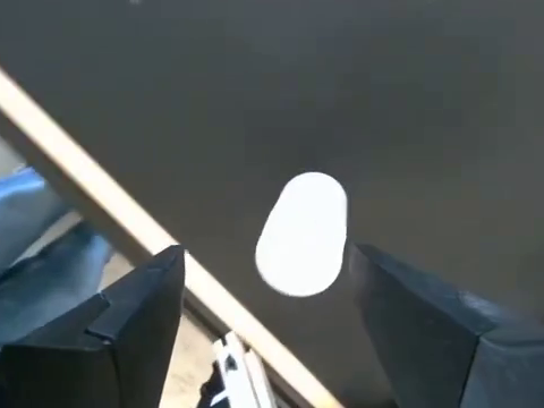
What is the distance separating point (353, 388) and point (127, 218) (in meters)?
0.171

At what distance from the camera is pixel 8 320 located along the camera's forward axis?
60.0 cm

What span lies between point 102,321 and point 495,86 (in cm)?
16.5

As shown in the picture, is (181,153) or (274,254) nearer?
(274,254)

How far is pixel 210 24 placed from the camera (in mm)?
168

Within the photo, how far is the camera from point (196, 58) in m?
0.175

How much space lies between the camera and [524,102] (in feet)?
0.506

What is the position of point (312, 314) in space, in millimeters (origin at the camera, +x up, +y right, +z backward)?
(-63, 22, -214)

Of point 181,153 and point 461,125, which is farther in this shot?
point 181,153

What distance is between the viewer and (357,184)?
18.1 cm

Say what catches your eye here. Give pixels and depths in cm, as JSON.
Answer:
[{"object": "white bottle", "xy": [303, 236], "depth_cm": 13.5}]

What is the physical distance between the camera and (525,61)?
0.149 m

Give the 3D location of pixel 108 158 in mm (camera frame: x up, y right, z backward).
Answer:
(27, -95, -206)

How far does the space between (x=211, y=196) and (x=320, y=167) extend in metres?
0.061

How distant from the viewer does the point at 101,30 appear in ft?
0.588

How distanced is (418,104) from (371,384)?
16.1 cm

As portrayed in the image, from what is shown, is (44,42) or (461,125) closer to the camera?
(461,125)

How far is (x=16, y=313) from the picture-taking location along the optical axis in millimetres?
617
